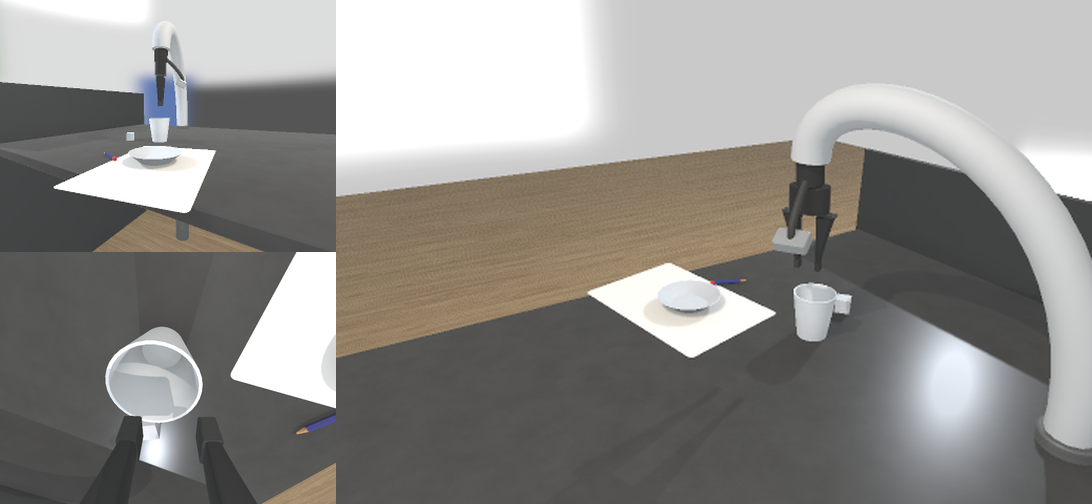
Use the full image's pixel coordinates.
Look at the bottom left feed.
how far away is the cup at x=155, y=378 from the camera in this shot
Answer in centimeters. 22.4 centimeters
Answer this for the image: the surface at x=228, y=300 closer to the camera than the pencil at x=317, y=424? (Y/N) Y
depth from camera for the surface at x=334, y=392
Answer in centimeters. 25.1 centimeters
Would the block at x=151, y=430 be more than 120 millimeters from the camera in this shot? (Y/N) Y
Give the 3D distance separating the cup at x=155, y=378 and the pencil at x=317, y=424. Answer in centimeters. 27.2 centimeters
